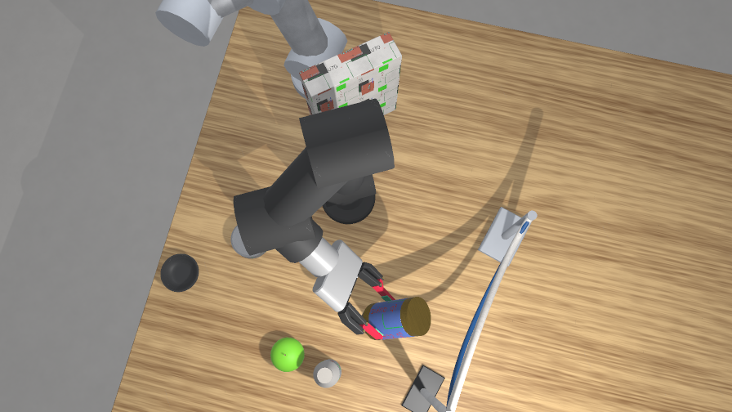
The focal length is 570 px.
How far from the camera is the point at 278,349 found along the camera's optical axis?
120.5 cm

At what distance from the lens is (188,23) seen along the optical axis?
102.6cm

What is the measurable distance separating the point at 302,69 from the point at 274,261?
43.5 cm

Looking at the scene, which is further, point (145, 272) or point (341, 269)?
point (145, 272)

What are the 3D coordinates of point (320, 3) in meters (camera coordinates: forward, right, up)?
(1.459, -0.115, 0.514)

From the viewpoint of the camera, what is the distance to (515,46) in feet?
4.69

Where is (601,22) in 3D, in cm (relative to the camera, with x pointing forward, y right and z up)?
(212.4, 87.3, 67.9)

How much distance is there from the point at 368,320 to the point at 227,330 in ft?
1.36

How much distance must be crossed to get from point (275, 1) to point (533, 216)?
24.34 inches

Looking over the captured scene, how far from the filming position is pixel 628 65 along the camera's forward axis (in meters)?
1.42

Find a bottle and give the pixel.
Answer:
(327,373)

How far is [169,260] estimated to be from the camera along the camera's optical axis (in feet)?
4.23

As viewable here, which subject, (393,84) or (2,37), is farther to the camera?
(2,37)

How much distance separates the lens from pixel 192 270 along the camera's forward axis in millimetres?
1302

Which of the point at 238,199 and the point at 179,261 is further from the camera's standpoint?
the point at 179,261

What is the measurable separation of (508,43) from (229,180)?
763 millimetres

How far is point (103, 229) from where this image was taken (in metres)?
1.96

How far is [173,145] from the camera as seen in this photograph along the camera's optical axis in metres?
2.02

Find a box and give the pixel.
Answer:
(355, 77)

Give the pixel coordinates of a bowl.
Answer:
(179, 272)
